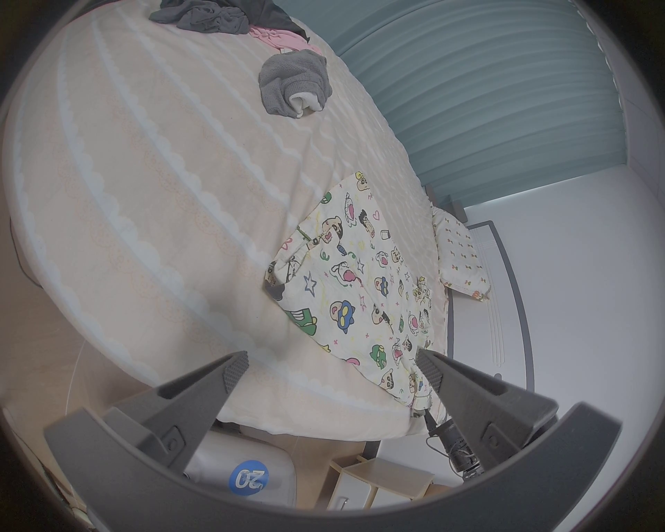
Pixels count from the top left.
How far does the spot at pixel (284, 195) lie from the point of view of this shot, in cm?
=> 22.1 centimeters
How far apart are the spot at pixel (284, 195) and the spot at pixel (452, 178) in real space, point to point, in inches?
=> 68.4 inches
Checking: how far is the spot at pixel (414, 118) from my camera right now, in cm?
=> 104.3 centimeters
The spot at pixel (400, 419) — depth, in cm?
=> 34.6 centimeters
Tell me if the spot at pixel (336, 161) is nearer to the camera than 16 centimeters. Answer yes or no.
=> No
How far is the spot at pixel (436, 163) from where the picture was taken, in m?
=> 1.271 meters
